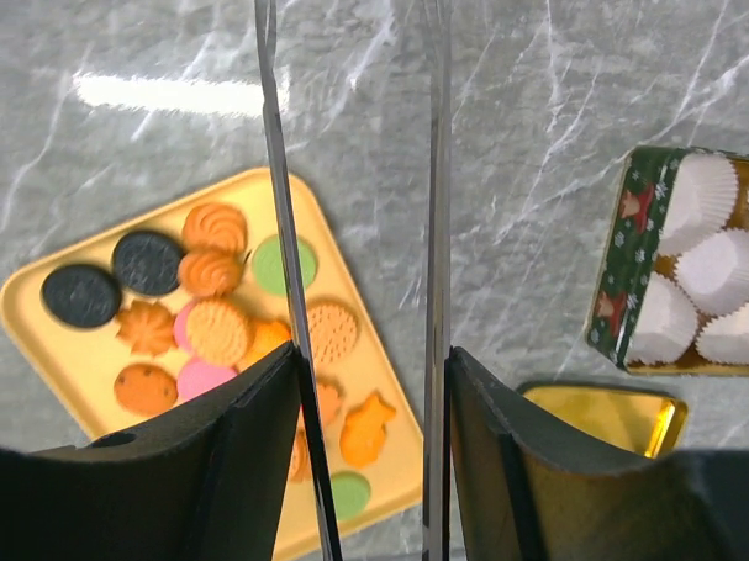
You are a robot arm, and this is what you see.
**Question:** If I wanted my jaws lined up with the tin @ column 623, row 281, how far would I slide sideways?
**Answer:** right 18.0 cm

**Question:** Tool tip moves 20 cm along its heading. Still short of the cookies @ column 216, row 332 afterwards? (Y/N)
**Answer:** N

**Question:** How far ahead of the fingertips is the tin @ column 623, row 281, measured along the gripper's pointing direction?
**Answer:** 16.3 cm

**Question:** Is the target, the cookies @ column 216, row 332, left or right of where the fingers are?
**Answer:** left

